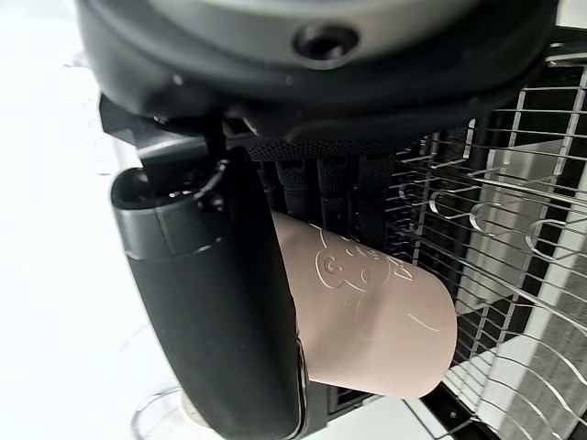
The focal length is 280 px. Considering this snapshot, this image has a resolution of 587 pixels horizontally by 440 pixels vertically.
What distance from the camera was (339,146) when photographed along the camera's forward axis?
0.086 m

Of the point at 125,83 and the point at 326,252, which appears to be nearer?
the point at 125,83

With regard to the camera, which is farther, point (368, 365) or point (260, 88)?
point (368, 365)

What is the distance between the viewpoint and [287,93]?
50 millimetres

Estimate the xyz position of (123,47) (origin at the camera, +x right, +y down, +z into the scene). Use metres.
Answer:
(-0.026, -0.029, 0.043)

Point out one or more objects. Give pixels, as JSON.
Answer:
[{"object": "cup", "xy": [376, 311]}]

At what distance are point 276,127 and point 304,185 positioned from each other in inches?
2.93

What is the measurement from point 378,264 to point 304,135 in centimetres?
7.5

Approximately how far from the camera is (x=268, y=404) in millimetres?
79

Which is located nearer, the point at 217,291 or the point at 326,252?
the point at 217,291

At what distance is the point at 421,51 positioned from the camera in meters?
0.048

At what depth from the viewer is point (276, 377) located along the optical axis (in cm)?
7.8

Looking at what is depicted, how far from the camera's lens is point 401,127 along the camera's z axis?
0.064 meters

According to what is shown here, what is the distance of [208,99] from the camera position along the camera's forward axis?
0.050m

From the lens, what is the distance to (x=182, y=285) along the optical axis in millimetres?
59

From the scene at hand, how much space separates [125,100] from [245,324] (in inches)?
2.10

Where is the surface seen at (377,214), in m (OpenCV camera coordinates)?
(0.042, -0.008, 0.136)
